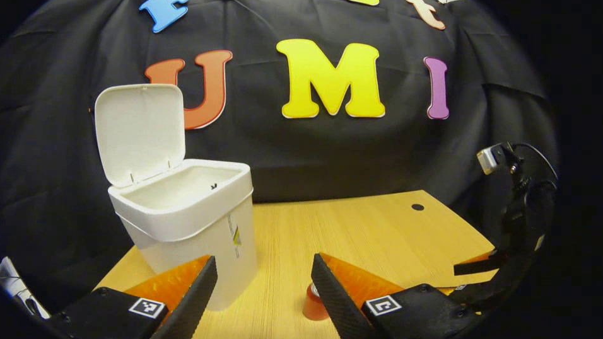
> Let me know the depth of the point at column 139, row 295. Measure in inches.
That's 2.3 in.
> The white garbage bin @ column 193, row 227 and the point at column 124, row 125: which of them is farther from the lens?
The point at column 124, row 125 is the farther one.
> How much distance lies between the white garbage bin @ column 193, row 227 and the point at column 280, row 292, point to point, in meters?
They're about 0.260 m apart.
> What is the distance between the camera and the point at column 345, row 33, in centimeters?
Estimated at 51.0 cm.
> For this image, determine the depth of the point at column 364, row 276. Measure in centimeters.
Around 10.6 cm.
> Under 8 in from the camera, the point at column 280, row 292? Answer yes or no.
no
